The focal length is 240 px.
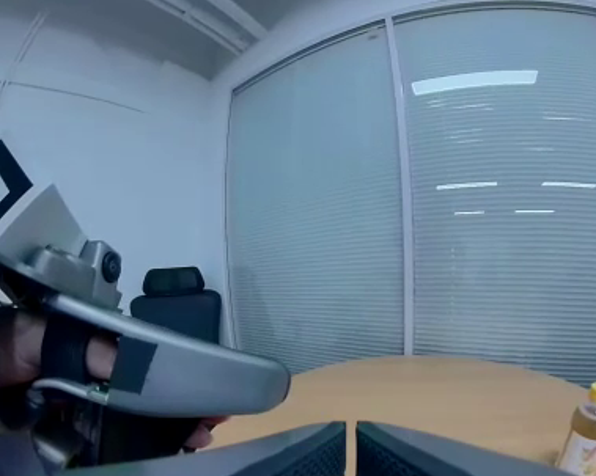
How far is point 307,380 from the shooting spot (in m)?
0.640

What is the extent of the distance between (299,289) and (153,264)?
90.2 cm

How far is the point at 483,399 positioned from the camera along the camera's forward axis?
1.220ft

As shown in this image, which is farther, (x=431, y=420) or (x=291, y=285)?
(x=291, y=285)

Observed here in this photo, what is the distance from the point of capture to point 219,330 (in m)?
1.366

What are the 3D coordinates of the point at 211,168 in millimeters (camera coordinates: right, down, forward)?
(-573, -468, 1630)

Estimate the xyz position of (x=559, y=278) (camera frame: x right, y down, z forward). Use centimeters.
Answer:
(86.9, 7.3, 50.6)

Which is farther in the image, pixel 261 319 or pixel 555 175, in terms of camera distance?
pixel 261 319

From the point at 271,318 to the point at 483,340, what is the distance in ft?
3.365

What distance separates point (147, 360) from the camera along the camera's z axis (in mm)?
72

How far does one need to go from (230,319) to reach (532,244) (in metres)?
1.574

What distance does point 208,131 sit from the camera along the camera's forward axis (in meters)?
1.729

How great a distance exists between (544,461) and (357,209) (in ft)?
3.272

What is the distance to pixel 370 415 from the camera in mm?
410

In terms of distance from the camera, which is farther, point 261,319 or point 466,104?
point 261,319

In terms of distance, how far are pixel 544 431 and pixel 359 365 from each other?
1.964 feet

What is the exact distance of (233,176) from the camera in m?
1.515

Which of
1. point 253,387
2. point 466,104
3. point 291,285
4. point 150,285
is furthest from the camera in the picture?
point 150,285

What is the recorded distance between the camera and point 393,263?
886 mm

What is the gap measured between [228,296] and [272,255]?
0.439 m

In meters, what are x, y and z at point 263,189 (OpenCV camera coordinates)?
(-0.188, -0.265, 1.348)

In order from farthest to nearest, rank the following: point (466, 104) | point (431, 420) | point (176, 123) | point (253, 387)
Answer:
point (176, 123) → point (466, 104) → point (431, 420) → point (253, 387)

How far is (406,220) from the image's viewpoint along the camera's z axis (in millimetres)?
870
